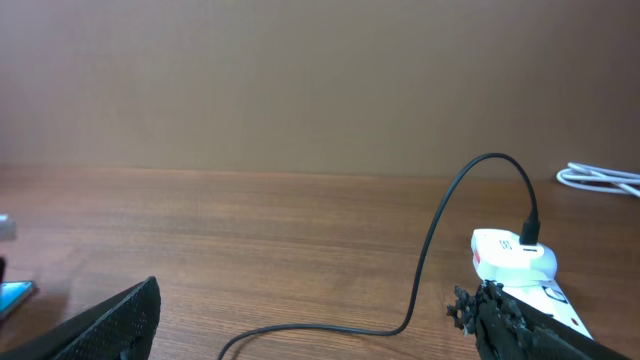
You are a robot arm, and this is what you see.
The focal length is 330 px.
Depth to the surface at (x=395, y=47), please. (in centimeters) 51.8
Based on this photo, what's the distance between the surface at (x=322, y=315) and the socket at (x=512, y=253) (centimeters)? 19.1
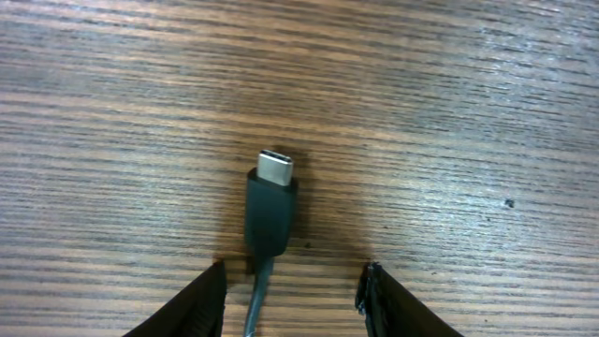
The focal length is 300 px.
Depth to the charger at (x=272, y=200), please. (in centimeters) 7.5
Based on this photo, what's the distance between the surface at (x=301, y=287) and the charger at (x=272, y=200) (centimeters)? 4.2
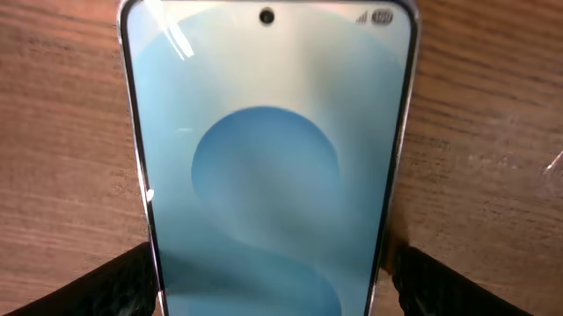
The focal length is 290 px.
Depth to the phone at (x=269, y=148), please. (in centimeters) 7.6
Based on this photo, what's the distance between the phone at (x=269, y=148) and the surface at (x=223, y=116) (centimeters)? 1.4
